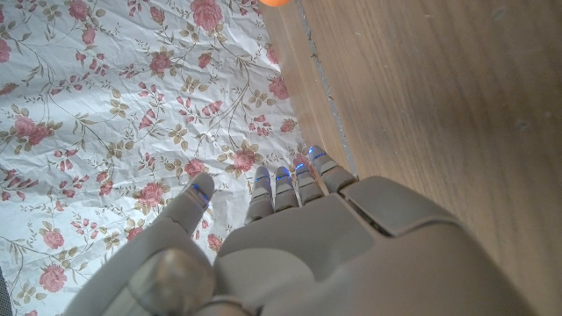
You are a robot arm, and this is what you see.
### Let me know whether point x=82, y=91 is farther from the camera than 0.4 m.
Yes.

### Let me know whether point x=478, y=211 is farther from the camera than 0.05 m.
Yes.

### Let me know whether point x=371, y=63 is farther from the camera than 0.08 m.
Yes.

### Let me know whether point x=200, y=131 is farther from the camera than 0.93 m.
No.

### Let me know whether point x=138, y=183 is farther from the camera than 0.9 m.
No.

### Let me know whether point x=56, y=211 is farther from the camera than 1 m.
No.

